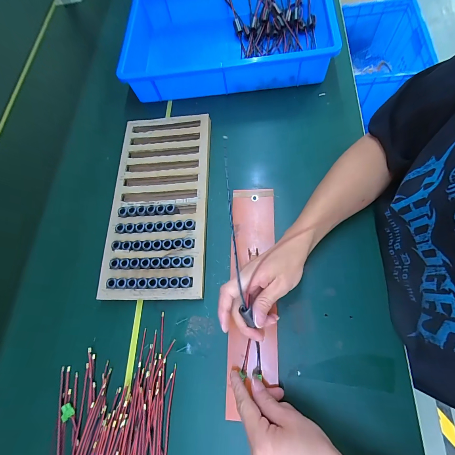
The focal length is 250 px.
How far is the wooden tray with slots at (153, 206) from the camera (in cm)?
45.2
